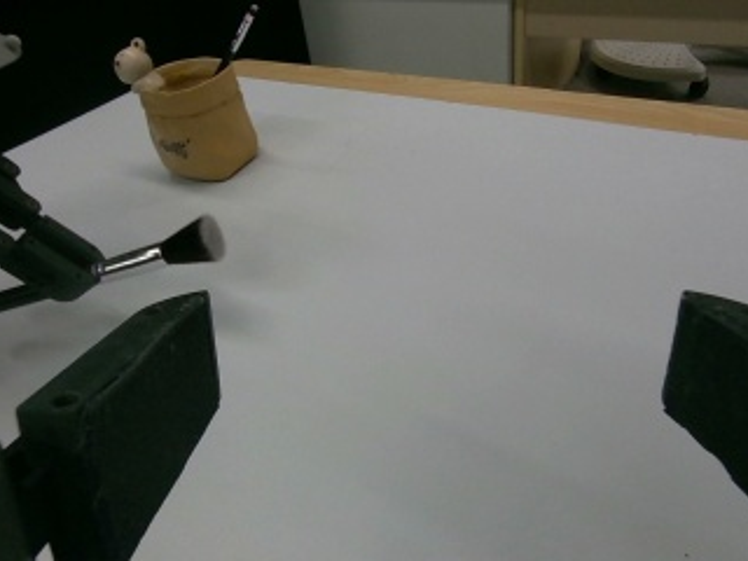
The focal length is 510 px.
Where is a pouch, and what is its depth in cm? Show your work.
Position in the image: (197, 129)
Edges: (179, 62), (219, 182)
Size in the image = √((219 - 179)² + (182 - 62)²) = 126 px
Real size ≈ 10.4 cm
Distance from the camera = focal length × real size / size in the image = 510 × 10.4 / 126 = 42.1 cm
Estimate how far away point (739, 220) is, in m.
0.29
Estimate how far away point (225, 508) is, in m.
0.21
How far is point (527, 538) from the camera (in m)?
0.18
